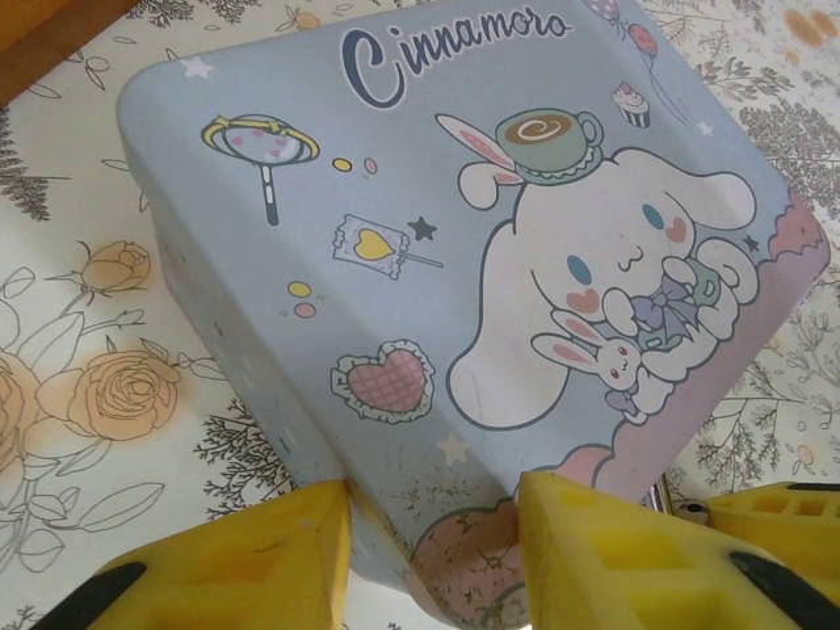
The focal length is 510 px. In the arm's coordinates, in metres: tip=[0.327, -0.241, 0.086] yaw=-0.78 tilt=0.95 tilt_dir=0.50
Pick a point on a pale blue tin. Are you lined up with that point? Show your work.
Pale blue tin: pixel (433, 236)
Going straight down, the gripper lands at: (434, 502)
Error right in the picture ≈ -0.002 m
Error up in the picture ≈ 0.053 m
Picture right, in the arm's axes = (cos(yaw), sin(yaw)) = (cos(-0.78), sin(-0.78)) = (0.711, -0.703)
Picture up, in the arm's axes = (-sin(yaw), cos(yaw)) = (0.703, 0.711)
Move = error right · picture right + error up · picture up = -0.002 · (0.711, -0.703) + 0.053 · (0.703, 0.711) = (0.036, 0.039) m
Goal = tip + move = (0.327, -0.241) + (0.036, 0.039) = (0.363, -0.202) m
Distance to move = √(0.036² + 0.039²) = 0.053 m
Lined up (within 0.02 m)? 0.053 ≥ 0.02, so no
